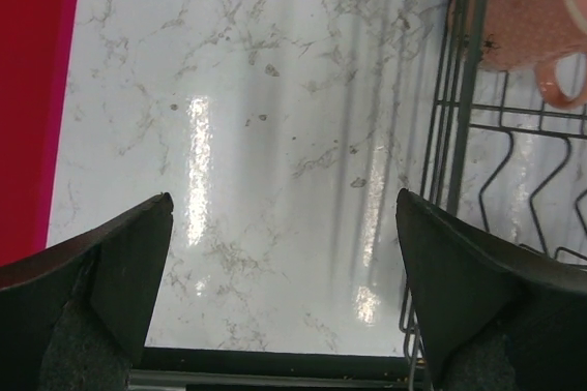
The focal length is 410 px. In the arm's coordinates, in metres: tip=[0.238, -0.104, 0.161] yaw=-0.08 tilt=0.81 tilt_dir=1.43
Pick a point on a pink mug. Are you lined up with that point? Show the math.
Pink mug: at (530, 11)
Going straight down, the gripper lands at: (274, 164)
Gap right in the picture ≈ 0.127 m
Gap up in the picture ≈ 0.084 m
Picture right, in the arm's axes = (cos(yaw), sin(yaw)) = (cos(-0.08), sin(-0.08)) = (0.997, -0.080)
Picture up, in the arm's axes = (-sin(yaw), cos(yaw)) = (0.080, 0.997)
Move = gap right * picture right + gap up * picture up = 0.127 * (0.997, -0.080) + 0.084 * (0.080, 0.997) = (0.133, 0.074) m
Target = tip + move = (0.238, -0.104) + (0.133, 0.074) = (0.371, -0.030) m
Length of the move = sqrt(0.133^2 + 0.074^2) = 0.152 m
Lined up (within 0.02 m)? 0.152 >= 0.02, so no
